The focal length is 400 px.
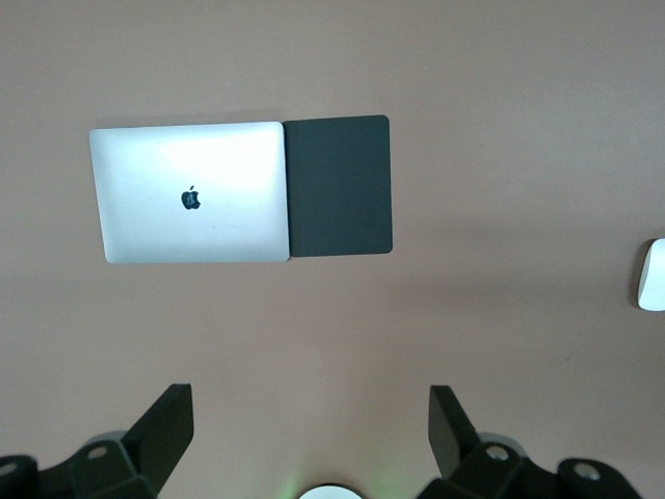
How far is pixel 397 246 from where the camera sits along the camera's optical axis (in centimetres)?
63.0

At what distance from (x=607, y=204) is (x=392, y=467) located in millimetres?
557

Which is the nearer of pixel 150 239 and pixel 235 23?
pixel 235 23

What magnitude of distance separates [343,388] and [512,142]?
472 millimetres

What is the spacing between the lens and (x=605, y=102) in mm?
574

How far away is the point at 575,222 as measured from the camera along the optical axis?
0.609 m

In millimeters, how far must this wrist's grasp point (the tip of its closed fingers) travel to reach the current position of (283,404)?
570

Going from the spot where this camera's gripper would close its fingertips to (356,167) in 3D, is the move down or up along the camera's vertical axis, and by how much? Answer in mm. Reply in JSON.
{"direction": "up", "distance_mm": 192}

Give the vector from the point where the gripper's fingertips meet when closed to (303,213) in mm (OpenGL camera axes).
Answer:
(-39, 125, -462)

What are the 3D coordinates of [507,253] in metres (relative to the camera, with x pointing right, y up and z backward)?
(0.267, 0.001, -0.623)

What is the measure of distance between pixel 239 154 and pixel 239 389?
39.3 centimetres

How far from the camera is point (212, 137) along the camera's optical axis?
60.3cm

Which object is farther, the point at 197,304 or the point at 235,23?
the point at 197,304

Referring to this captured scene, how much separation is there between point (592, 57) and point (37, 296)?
3.098 feet

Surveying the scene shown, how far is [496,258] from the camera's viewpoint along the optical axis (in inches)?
24.63

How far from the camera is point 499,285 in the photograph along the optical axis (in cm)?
63.4

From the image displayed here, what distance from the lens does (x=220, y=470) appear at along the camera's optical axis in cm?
72.5

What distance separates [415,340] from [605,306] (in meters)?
0.303

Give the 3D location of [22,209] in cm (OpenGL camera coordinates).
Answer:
(-51.0, 7.2, -65.0)

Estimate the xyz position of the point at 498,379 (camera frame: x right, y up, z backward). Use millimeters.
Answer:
(269, -209, -664)

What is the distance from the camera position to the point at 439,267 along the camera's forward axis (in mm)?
633

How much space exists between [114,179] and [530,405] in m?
0.769

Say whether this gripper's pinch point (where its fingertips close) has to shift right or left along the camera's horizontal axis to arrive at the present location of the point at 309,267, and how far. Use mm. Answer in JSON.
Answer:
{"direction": "left", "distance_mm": 32}

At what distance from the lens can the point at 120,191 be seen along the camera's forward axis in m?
0.629
